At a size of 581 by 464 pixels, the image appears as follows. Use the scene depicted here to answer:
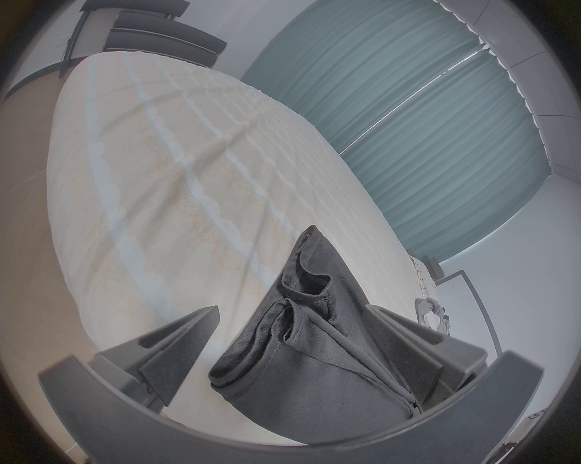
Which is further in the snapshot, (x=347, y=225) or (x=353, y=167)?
(x=353, y=167)

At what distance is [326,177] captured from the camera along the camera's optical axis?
44.9cm

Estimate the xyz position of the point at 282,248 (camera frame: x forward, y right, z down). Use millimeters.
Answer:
(170, -8, 18)

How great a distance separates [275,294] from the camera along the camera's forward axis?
12.9cm

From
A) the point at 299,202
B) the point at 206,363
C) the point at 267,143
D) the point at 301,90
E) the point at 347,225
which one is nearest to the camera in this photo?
the point at 206,363

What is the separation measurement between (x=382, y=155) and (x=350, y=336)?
1.682 meters

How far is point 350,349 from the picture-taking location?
127 mm

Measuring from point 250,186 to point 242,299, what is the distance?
0.413 feet

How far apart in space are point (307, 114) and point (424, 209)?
1590mm

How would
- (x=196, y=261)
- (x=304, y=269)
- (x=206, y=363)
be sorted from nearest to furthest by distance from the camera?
1. (x=206, y=363)
2. (x=196, y=261)
3. (x=304, y=269)

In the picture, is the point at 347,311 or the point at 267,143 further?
the point at 267,143

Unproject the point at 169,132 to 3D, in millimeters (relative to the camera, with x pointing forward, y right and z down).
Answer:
(124, -129, -107)

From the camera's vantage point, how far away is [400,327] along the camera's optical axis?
0.062 meters

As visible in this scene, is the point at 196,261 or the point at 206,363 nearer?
the point at 206,363

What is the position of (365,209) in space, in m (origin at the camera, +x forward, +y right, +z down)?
(0.651, 0.333, -0.101)

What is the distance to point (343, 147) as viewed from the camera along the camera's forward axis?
1.443 m

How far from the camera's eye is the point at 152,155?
0.103 meters

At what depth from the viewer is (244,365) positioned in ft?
0.239

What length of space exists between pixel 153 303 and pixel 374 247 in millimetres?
499

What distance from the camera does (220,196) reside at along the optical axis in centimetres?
14.0

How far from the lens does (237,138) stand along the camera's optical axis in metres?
0.207

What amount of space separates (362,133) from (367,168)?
35.6cm

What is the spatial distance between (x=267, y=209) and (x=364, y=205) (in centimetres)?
64.1
